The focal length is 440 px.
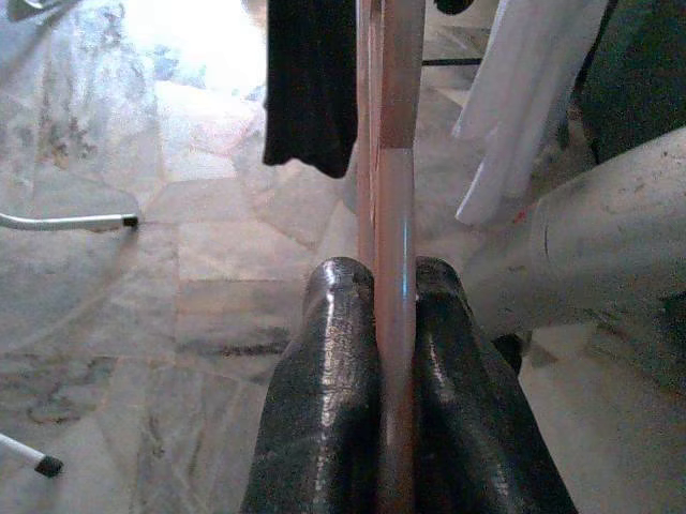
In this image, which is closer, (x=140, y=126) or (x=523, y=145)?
(x=523, y=145)

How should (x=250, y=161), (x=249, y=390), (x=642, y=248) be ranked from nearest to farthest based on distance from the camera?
(x=642, y=248)
(x=249, y=390)
(x=250, y=161)

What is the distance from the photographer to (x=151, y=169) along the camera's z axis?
1058 millimetres

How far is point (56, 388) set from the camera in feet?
2.625

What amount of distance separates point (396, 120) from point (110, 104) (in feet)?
4.414

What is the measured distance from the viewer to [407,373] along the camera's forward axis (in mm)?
65

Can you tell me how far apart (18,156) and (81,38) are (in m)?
0.493

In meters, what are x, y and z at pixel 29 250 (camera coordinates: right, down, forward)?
(-0.692, -0.011, 0.946)

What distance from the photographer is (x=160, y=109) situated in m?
1.170

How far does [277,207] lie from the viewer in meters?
0.999

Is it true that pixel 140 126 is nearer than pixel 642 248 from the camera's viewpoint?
No

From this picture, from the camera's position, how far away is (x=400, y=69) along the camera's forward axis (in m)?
0.068

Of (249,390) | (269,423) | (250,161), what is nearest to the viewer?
(269,423)

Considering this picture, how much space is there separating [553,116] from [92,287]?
976 millimetres

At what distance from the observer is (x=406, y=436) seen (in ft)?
0.204

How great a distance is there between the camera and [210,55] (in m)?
1.295

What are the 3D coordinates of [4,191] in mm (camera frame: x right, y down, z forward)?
(-808, -150, 1027)

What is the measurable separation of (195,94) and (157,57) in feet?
0.733

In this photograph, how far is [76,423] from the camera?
768mm

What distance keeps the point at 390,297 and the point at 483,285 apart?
330 millimetres

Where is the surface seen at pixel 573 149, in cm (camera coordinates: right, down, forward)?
(56.4, -26.5, 110.0)

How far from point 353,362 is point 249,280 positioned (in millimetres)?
873

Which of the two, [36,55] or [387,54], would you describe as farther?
[36,55]
